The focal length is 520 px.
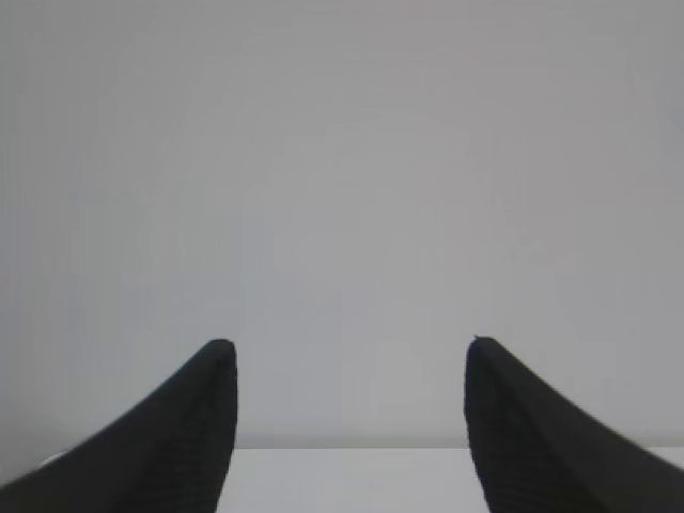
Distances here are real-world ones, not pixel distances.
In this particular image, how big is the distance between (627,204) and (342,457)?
1.438 feet

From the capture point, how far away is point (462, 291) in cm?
61.8

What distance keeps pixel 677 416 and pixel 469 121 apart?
1.521 feet

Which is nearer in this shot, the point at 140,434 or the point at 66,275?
the point at 140,434

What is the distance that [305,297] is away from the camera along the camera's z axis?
617 millimetres

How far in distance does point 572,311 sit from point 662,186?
170 millimetres

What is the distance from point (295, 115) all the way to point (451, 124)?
16.9 cm

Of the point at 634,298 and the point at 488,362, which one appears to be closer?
the point at 488,362

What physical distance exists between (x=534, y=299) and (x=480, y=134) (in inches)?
8.14

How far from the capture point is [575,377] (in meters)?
0.653

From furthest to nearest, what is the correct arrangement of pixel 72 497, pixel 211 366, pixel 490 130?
pixel 490 130
pixel 211 366
pixel 72 497

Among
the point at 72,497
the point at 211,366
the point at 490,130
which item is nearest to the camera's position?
the point at 72,497

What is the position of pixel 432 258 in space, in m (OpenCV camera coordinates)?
(0.104, 0.022, 0.606)

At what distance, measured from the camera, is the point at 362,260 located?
60.5 centimetres

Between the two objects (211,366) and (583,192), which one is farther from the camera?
(583,192)

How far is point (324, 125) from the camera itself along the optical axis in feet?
1.871

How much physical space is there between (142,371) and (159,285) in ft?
0.380

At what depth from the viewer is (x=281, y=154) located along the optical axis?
57.6 centimetres

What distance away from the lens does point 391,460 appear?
2.055 ft

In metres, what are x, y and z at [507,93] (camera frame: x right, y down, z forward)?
(0.176, -0.155, 0.564)

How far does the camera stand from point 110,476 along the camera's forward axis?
0.069m

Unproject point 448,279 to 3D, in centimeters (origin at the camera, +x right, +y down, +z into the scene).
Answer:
(12.4, 4.7, 61.3)

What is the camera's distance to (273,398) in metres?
0.657
